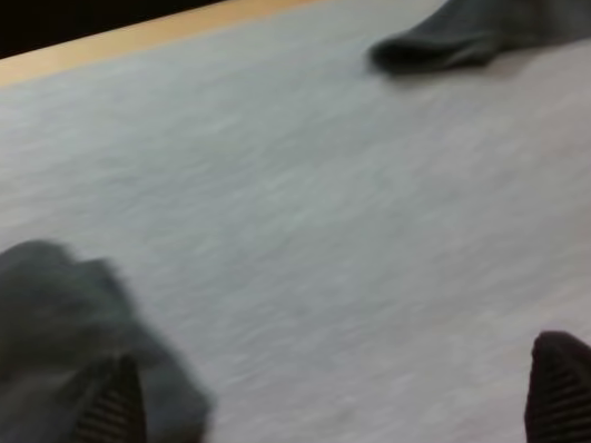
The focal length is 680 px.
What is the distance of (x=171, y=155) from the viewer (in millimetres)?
525

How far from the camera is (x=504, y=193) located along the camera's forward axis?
471 mm

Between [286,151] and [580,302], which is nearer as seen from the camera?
[580,302]

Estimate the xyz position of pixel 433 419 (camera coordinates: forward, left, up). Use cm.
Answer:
(34.5, -7.0, -10.0)

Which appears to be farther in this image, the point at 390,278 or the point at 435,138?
the point at 435,138

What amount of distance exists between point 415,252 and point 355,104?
0.18 metres

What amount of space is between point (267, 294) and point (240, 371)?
0.06 meters

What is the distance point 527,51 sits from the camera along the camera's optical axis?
60.8 centimetres

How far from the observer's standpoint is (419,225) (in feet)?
1.48

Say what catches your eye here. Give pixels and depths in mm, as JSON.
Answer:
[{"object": "crumpled towel", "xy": [512, 5], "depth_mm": 644}, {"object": "folded towel", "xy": [39, 366], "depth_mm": 325}]

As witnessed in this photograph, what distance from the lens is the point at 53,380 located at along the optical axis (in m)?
0.32

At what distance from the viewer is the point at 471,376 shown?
36.2 centimetres

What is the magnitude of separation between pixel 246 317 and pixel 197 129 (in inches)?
7.99

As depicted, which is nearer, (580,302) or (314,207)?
(580,302)

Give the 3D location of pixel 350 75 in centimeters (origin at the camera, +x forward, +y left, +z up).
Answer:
(59.9, -4.8, 12.9)

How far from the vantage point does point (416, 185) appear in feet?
1.59

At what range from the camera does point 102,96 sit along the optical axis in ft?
1.94

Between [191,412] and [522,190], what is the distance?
11.00 inches
